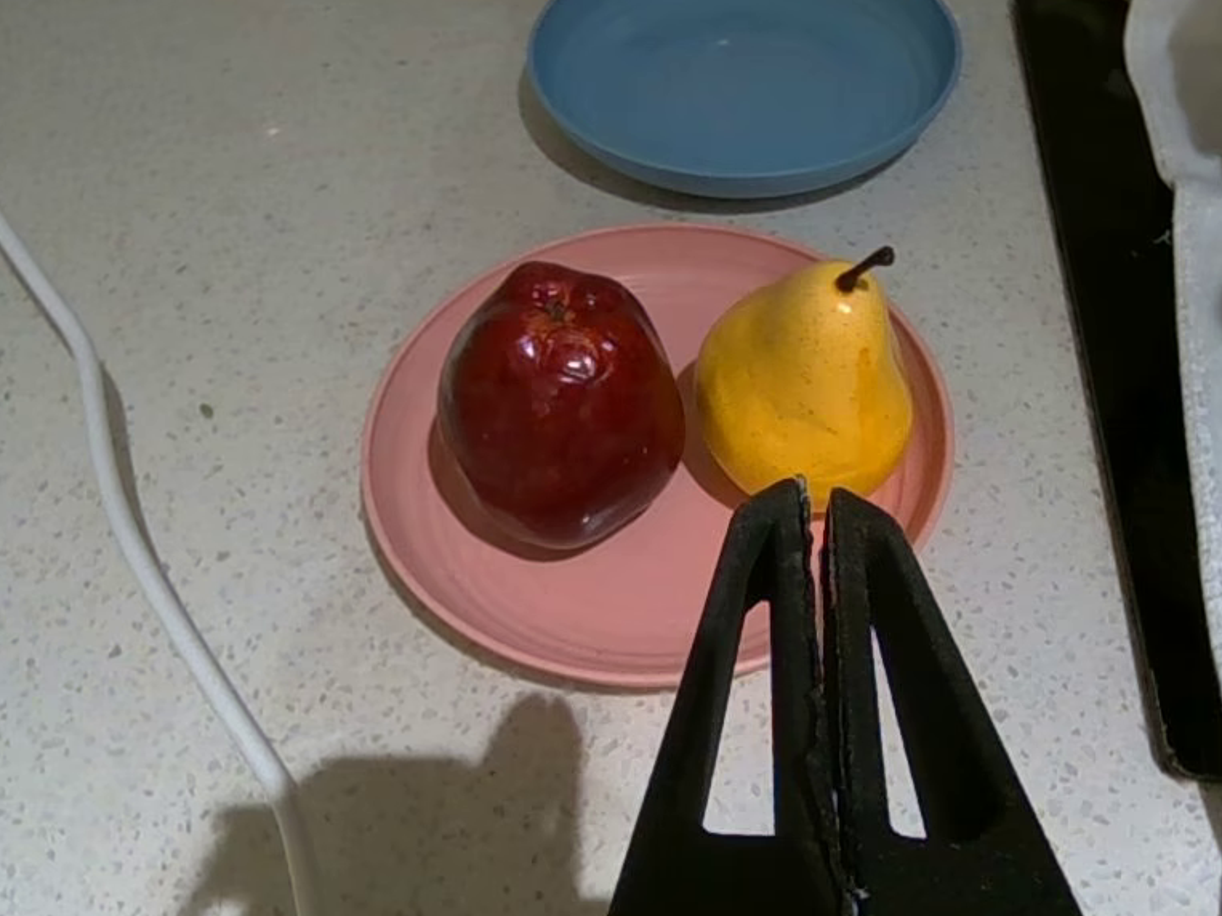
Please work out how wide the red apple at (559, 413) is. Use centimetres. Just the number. 6.2
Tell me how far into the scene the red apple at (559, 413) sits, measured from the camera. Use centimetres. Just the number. 26.2
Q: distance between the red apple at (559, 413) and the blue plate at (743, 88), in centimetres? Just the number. 26.1
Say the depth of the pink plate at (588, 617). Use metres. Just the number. 0.300
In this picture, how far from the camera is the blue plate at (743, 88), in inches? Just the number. 17.7
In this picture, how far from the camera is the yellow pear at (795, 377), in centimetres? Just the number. 27.8
